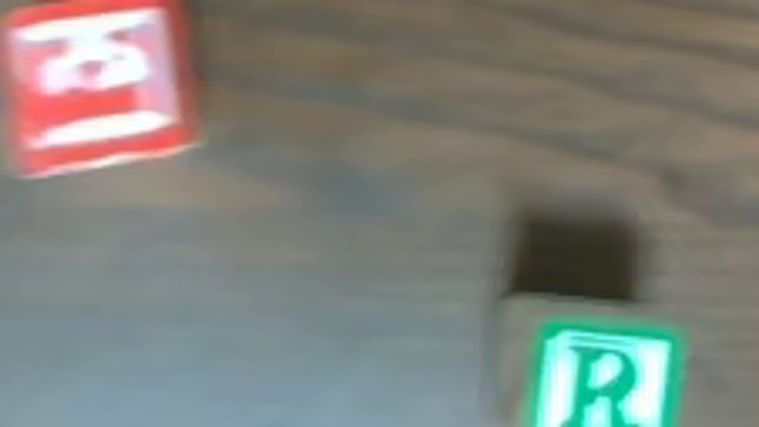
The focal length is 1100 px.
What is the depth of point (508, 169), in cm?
24.0
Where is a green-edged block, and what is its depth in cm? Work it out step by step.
Location: (606, 374)
Endpoints: (527, 388), (678, 398)
Size in the image = sqrt((678 - 527)^2 + (398 - 388)^2) = 151 px
Actual size ≈ 3.0 cm
Distance = focal length * actual size / size in the image = 1100 * 3.0 / 151 = 21.9 cm
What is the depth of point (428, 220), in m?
0.237
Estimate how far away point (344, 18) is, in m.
0.235
